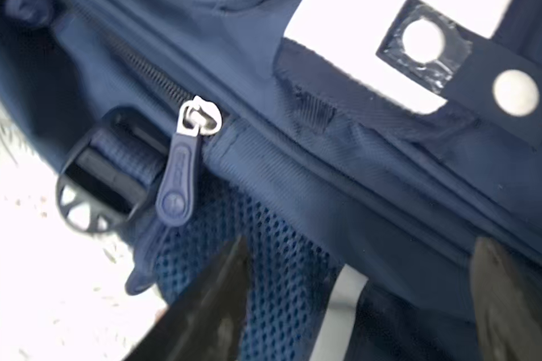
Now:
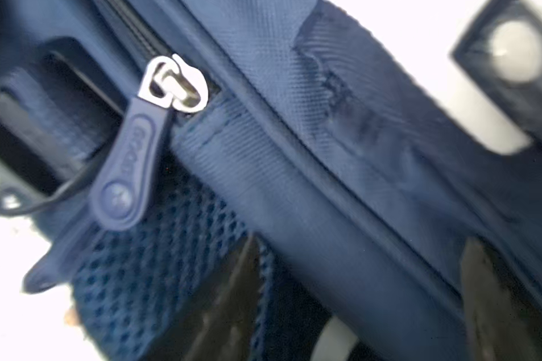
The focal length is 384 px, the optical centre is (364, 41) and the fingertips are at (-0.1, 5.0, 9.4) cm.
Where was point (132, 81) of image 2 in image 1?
[171, 122]
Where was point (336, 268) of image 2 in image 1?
[329, 222]
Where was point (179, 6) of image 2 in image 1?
[193, 64]
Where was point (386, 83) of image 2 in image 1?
[334, 85]
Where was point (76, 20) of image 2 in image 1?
[128, 89]
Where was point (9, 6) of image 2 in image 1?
[83, 90]
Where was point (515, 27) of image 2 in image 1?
[419, 23]
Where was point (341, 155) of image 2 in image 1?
[320, 142]
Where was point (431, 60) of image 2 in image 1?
[362, 61]
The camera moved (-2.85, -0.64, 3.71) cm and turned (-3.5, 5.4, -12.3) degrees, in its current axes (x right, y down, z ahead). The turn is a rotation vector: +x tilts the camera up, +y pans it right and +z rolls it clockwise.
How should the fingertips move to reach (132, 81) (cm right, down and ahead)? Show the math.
Same point in image 1: (171, 122)
Lens distortion: small, but non-square pixels can throw off triangulation
Depth by eye ≈ 9.3 cm
Right of the camera = (x − centre x) × depth / focal length = (132 − 364) × 9.3 / 384 = -5.6 cm
Down from the camera = (y − centre y) × depth / focal length = (81 − 41) × 9.3 / 384 = 1.0 cm
From the fingertips = (right, down, depth) − fingertips = (-5.6, 1.0, 9.3) − (-0.1, 5.0, 9.4) = (-5.5, -4.0, -0.1) cm
Would closing now pinch that exact spot? no
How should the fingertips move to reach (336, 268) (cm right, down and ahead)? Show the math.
Same point in image 1: (329, 222)
Lens distortion: small
With the camera's turn undone = (329, 222) rotated by (3.5, -5.4, 12.3) degrees = (259, 182)
Shift in y = 182 − 268 = -86 px
Pixels from centre = 182 − 41 = 141 px
Depth = (focal length × move down − pixels from centre × move ahead) / shift = (384 × (-0.64) − 141 × 3.71) / (-86) = (-245.76 − 523.11) / (-86) = -768.87 / (-86) = 8.9 cm
Right of the camera ≈ -0.7 cm
Down from the camera ≈ 5.0 cm
From the fingertips = (right, down, depth) − fingertips = (-0.7, 5.0, 8.9) − (-0.1, 5.0, 9.4) = (-0.6, 0.0, -0.5) cm
Would closing now pinch that exact spot? yes
